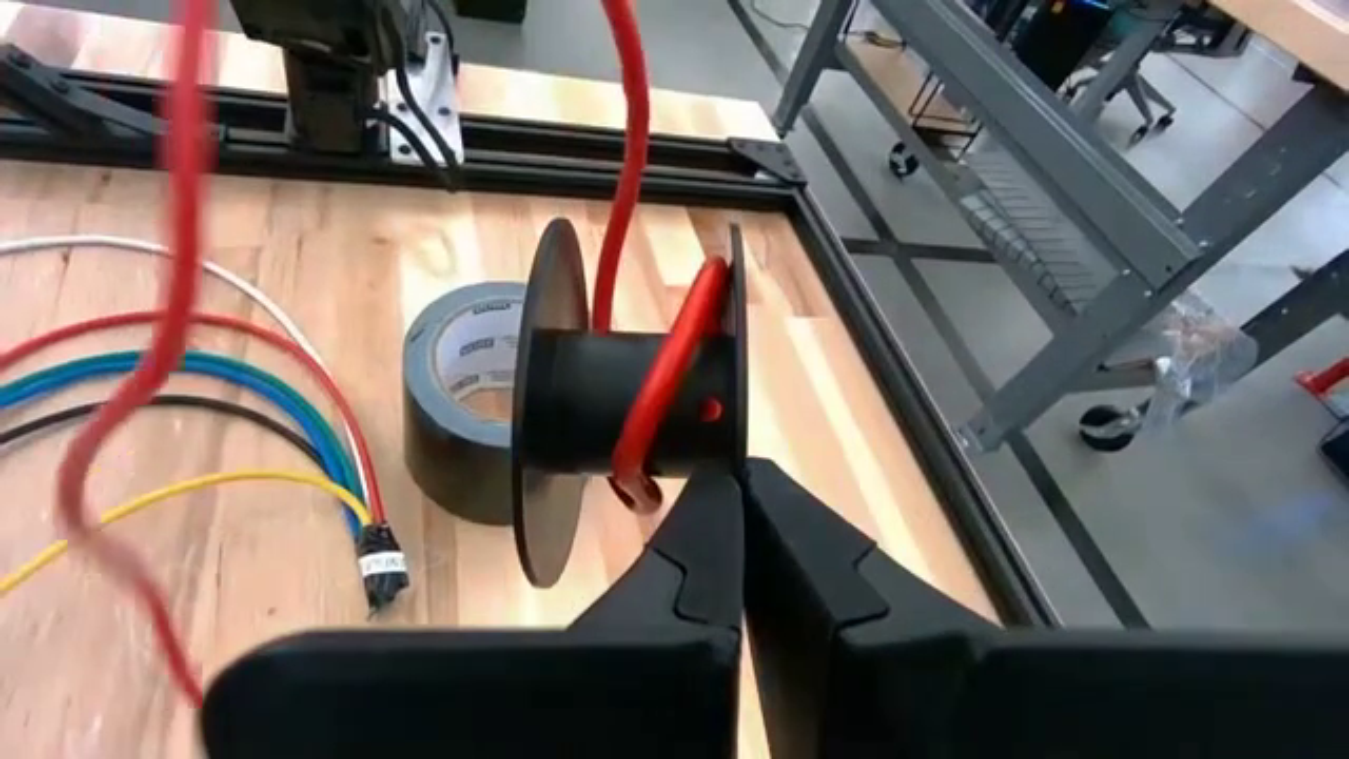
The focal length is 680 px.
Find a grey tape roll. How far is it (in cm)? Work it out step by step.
Pixel: (460, 338)
Endpoints: (453, 511), (465, 288)
Apparent size = √((465 - 453)² + (511 - 288)²) = 223 px
Real size ≈ 11.3 cm
Depth = focal length · real size / apparent size = 680 · 11.3 / 223 = 34.5 cm
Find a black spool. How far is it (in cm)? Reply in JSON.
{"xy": [582, 367], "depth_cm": 11.9}
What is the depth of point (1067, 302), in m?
1.25
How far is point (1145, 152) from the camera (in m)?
3.13
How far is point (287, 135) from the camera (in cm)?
46.7
